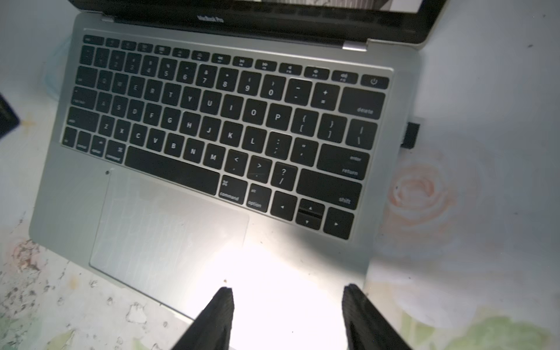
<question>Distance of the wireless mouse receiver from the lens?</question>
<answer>12.4cm.</answer>
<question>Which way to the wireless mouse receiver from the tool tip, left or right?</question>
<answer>Right.</answer>
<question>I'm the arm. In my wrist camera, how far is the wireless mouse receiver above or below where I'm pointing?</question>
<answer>5.7cm up.</answer>
